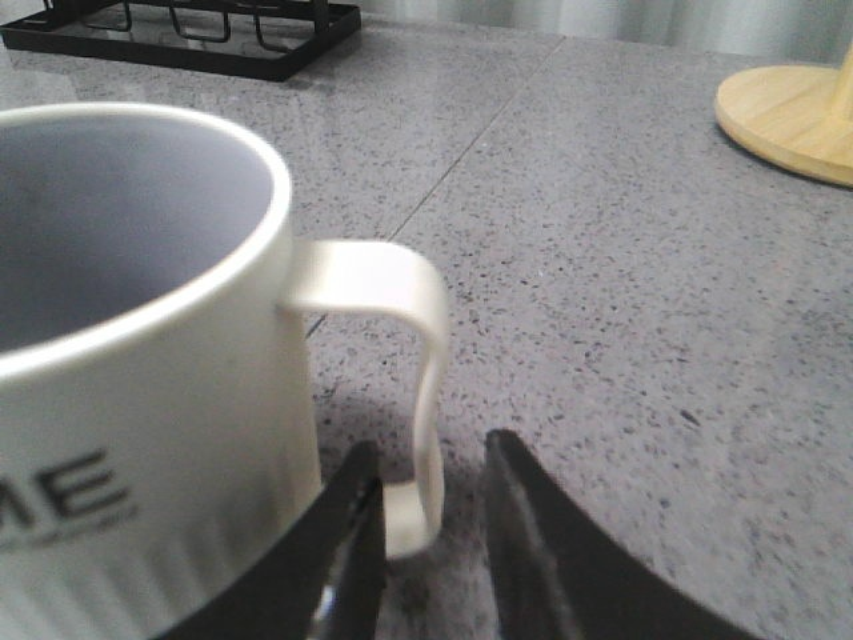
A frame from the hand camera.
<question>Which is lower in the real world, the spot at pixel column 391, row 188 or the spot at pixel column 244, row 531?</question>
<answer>the spot at pixel column 391, row 188</answer>
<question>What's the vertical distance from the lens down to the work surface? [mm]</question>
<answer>144 millimeters</answer>
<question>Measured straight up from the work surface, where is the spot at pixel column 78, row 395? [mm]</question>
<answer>90 millimeters</answer>
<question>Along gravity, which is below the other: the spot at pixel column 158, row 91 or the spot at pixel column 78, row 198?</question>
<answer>the spot at pixel column 158, row 91</answer>
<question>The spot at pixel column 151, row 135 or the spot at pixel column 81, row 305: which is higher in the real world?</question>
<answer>the spot at pixel column 151, row 135</answer>
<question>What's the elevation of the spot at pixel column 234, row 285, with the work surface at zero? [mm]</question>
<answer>95 millimeters</answer>
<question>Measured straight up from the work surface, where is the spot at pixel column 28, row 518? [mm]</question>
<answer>70 millimeters</answer>
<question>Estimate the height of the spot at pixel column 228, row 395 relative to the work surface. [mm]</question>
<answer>78 millimeters</answer>
